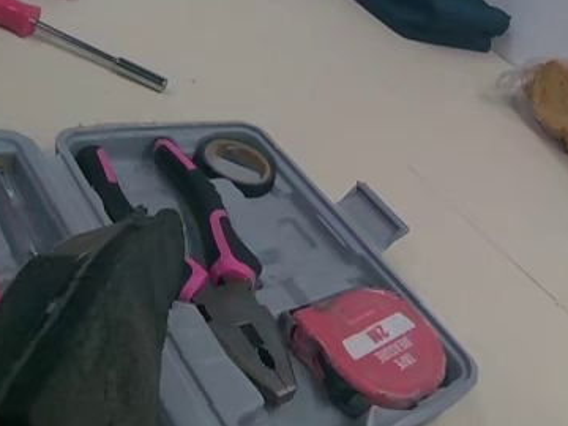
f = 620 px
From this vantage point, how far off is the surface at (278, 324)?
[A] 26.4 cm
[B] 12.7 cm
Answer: [A]
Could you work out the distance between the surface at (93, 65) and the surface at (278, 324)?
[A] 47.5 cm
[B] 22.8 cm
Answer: [B]
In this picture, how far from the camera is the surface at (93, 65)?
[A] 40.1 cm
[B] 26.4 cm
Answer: [A]
